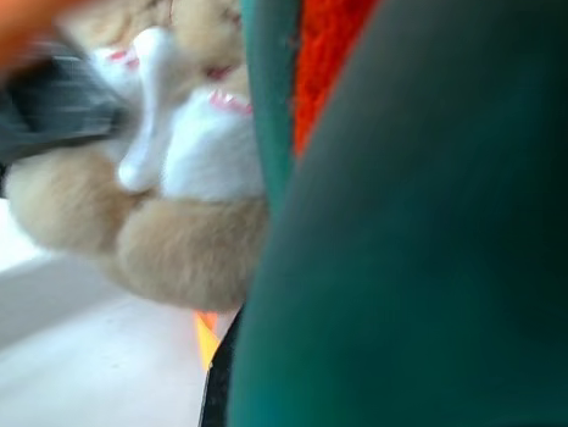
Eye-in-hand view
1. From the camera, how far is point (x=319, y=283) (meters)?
That's 0.064m.
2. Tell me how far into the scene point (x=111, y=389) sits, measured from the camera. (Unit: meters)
The depth is 0.253m.
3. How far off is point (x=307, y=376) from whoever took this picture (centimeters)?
It's 6.5cm away.
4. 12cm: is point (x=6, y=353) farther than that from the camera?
yes
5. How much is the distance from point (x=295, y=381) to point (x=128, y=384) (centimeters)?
roughly 21.7cm
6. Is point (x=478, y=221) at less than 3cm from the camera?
no
